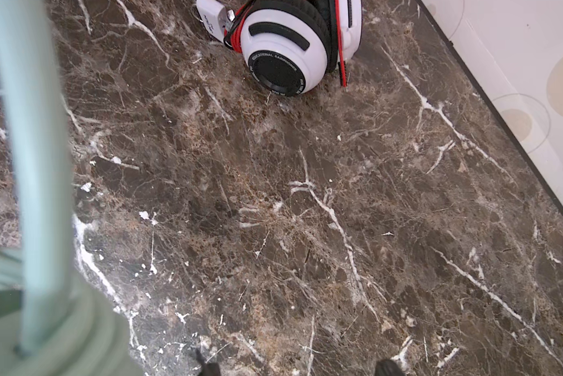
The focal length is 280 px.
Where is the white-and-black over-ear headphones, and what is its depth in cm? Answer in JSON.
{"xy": [293, 35], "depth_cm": 26.6}
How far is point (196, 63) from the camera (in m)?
0.335
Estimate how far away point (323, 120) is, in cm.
36.5
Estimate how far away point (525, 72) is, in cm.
41.0
